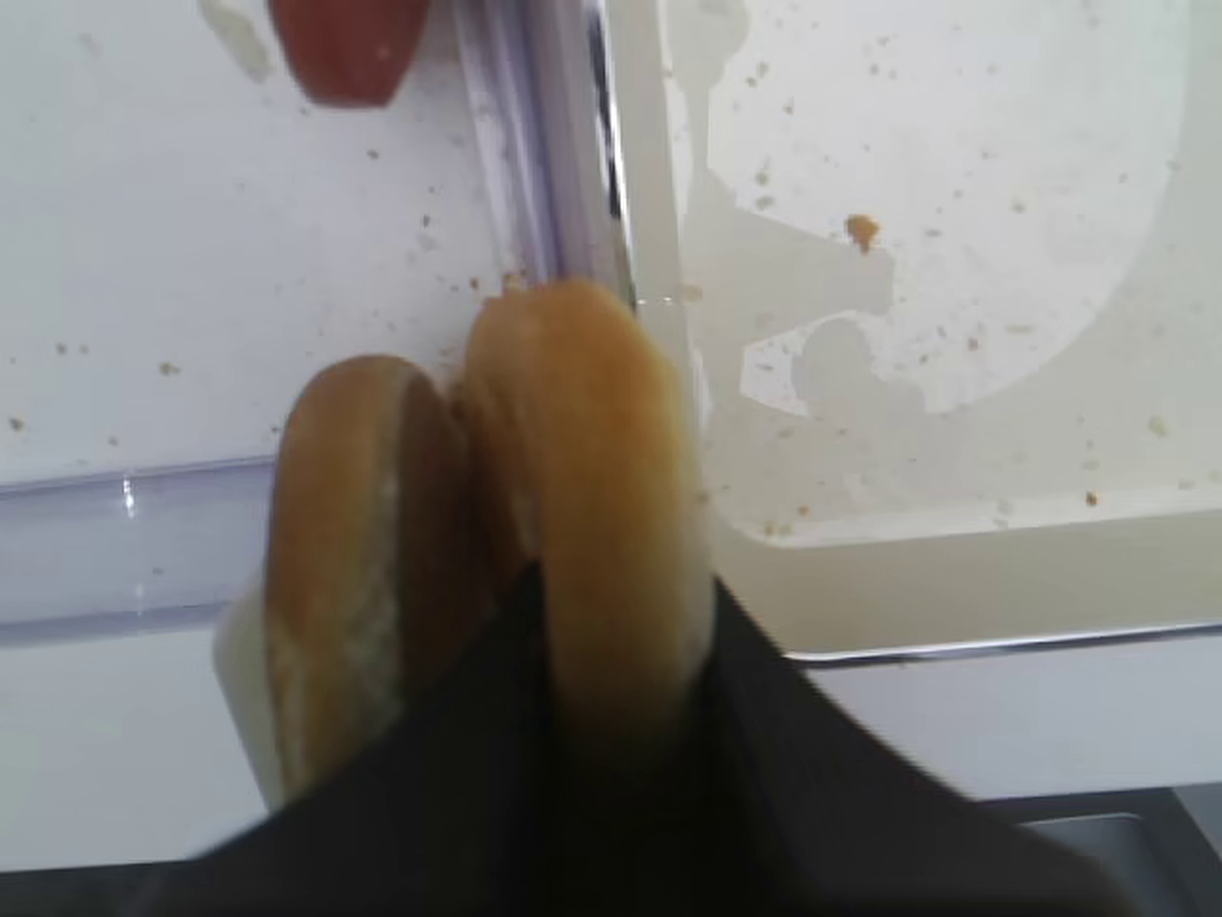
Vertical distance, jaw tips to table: 2.5 inches
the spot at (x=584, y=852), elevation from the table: 3.8 inches
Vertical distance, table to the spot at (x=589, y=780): 3.7 inches
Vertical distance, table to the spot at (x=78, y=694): 0.0 inches
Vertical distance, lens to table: 6.5 inches
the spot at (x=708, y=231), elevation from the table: 0.0 inches
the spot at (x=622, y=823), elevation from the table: 3.8 inches
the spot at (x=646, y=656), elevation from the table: 3.6 inches
